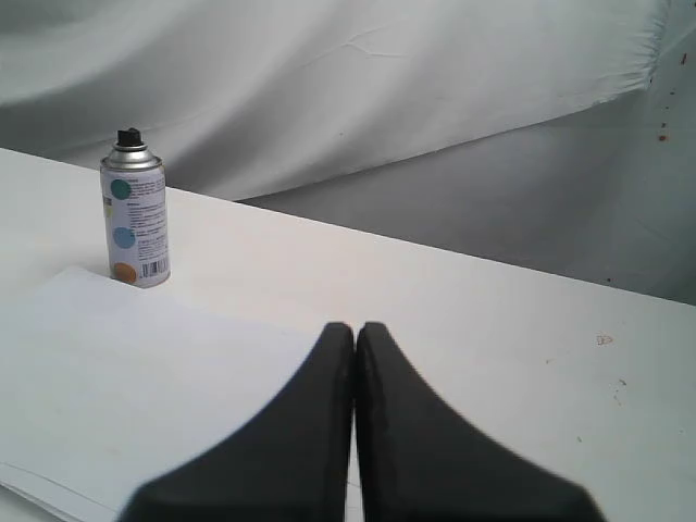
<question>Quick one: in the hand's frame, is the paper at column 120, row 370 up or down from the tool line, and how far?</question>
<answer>Down 7.1 in.</answer>
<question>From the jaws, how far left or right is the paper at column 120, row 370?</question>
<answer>Left 7.2 in.</answer>
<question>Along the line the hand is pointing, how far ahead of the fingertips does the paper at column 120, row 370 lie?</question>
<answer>10.8 in.</answer>
